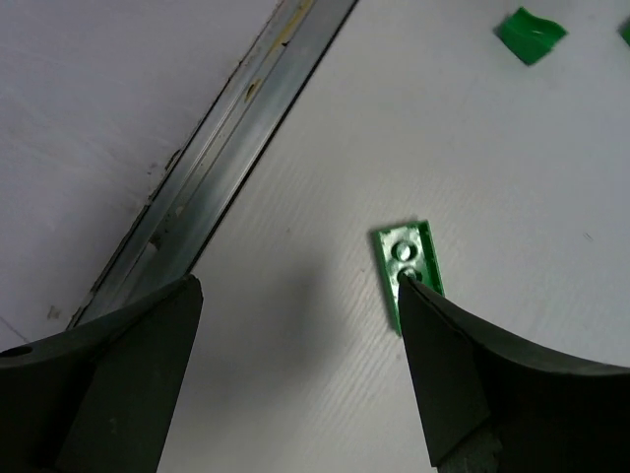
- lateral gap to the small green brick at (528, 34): Right: 5.3 in.
